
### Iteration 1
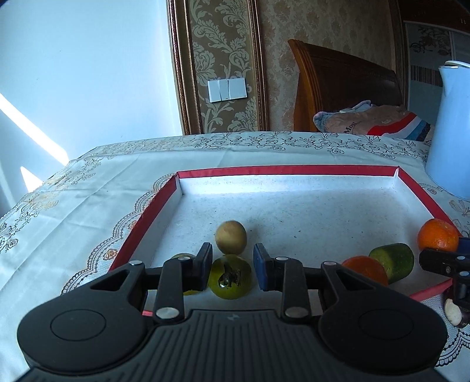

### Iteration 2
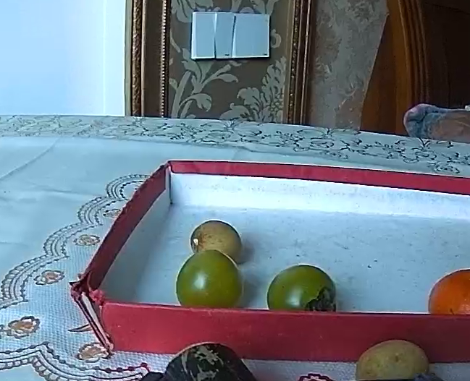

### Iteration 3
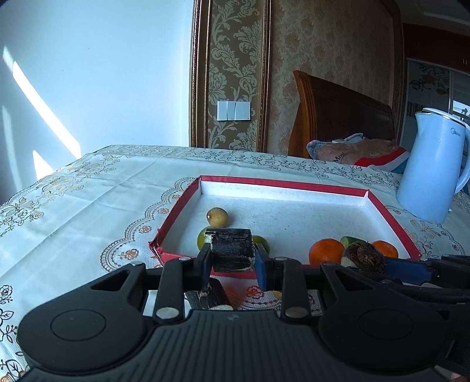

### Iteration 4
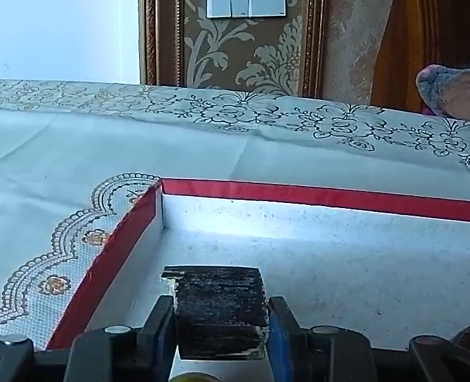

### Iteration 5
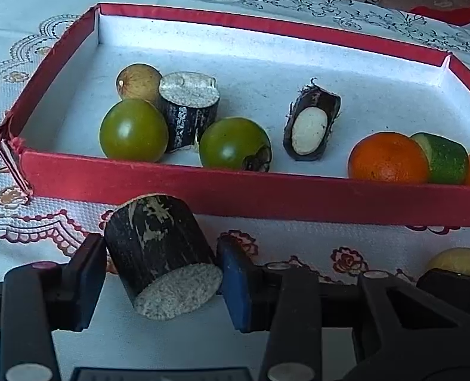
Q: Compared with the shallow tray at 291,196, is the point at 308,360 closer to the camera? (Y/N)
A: Y
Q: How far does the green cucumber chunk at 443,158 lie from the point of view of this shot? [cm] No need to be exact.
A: 23 centimetres
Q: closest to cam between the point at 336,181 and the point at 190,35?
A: The point at 336,181
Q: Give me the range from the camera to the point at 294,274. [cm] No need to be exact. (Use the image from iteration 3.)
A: 9 centimetres
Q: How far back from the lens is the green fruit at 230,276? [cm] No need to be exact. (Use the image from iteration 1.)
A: 14 centimetres
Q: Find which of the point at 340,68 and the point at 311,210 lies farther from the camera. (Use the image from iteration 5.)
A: The point at 340,68
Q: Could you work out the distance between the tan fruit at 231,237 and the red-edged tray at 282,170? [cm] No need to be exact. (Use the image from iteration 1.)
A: 14 centimetres
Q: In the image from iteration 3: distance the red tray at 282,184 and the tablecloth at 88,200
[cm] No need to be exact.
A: 36 centimetres
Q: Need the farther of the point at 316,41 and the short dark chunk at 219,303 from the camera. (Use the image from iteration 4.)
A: The point at 316,41
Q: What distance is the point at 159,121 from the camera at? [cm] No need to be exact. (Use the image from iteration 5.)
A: 21 centimetres
